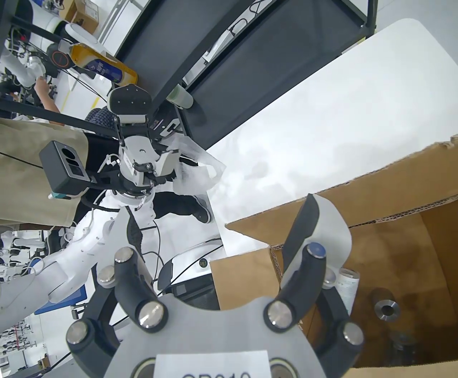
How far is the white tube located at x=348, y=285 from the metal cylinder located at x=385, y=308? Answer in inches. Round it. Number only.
3

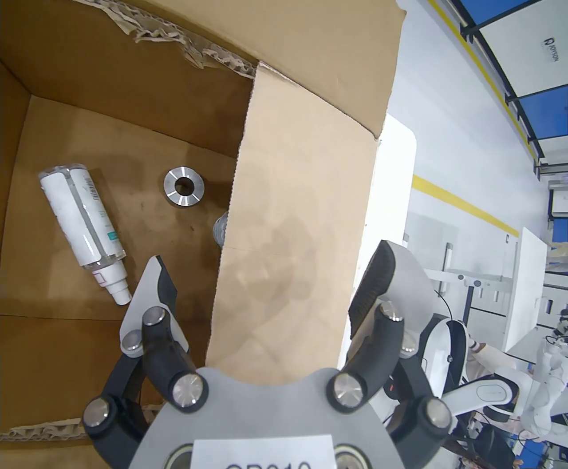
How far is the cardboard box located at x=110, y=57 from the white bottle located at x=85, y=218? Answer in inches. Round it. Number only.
5

